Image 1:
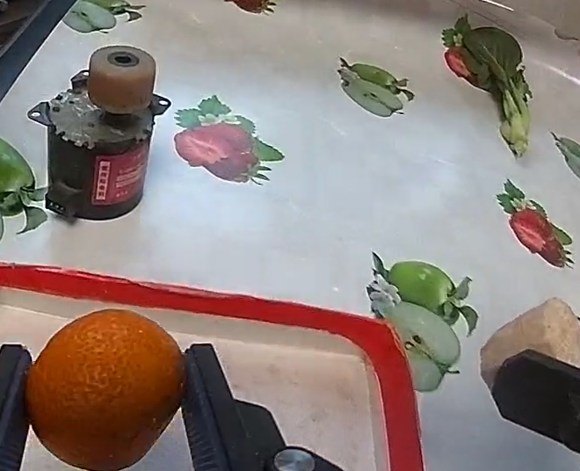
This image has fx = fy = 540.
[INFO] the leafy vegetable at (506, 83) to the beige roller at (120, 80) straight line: 45.0 cm
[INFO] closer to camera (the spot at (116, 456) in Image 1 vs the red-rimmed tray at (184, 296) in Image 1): the spot at (116, 456) in Image 1
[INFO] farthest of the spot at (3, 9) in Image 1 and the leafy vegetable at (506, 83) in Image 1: the spot at (3, 9) in Image 1
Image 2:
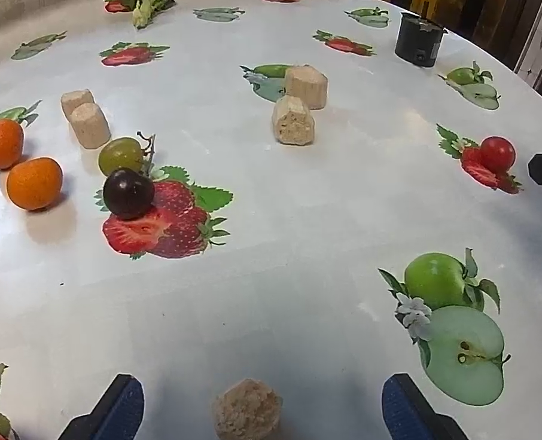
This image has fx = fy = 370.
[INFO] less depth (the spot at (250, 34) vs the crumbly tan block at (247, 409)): the crumbly tan block at (247, 409)
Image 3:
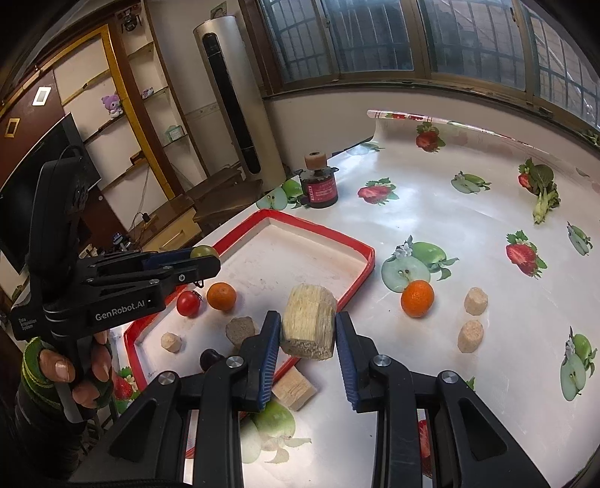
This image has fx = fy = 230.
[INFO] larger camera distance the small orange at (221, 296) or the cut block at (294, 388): the small orange
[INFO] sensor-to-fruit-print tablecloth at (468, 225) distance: 27.8 cm
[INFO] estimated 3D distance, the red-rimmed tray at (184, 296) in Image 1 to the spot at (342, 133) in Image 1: 23.2 cm
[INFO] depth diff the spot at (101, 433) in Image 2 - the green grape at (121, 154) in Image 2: -13.0 cm
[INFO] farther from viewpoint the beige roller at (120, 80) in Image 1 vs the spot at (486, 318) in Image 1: the spot at (486, 318) in Image 1
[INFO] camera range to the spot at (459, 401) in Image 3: 5.1 cm
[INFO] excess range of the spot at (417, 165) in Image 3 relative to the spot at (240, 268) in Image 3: 10.6 cm
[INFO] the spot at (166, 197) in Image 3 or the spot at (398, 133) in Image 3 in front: the spot at (398, 133) in Image 3
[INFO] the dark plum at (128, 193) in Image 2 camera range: 18.5 cm
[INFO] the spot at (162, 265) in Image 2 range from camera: 17.8 cm
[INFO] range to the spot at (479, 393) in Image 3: 13.7 cm
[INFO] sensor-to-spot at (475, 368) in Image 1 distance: 30.7 cm
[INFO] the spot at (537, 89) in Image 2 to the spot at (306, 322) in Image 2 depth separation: 211.7 cm
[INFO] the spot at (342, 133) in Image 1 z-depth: 42.5 cm
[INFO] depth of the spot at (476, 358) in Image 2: 16.0 cm
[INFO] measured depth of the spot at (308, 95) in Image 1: 45.0 cm
